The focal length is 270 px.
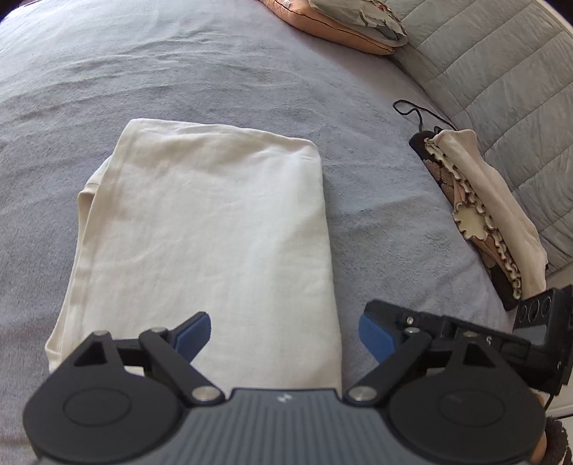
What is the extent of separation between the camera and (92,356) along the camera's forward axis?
6.8 cm

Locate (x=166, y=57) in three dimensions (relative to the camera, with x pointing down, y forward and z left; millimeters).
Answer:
(-331, 332, 201)

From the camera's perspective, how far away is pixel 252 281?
0.741ft

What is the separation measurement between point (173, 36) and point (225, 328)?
0.55 metres

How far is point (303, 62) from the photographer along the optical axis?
1.524ft

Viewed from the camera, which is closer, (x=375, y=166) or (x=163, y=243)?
(x=163, y=243)

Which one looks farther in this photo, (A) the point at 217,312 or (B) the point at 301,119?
(B) the point at 301,119

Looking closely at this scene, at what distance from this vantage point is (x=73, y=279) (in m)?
0.17

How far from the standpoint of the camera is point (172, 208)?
0.746 ft

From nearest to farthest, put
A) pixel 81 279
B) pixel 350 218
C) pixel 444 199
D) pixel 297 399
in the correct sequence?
pixel 297 399
pixel 81 279
pixel 350 218
pixel 444 199

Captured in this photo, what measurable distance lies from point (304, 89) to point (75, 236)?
410 millimetres

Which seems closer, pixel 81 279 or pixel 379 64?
pixel 81 279

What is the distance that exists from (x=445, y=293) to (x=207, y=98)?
426 mm

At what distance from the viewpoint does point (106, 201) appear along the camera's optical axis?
0.690 ft

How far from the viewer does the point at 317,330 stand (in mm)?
215

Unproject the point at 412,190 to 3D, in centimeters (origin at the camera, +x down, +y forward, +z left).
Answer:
(-9.7, 38.2, -20.1)

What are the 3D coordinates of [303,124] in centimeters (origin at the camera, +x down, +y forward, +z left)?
(-18.6, 35.9, -2.7)

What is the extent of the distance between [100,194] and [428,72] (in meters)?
0.92

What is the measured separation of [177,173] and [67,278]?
148mm

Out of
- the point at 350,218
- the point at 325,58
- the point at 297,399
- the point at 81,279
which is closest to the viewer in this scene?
the point at 297,399

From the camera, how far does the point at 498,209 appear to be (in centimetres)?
34.8

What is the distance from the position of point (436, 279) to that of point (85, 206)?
1.391 ft

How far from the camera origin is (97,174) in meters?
0.21
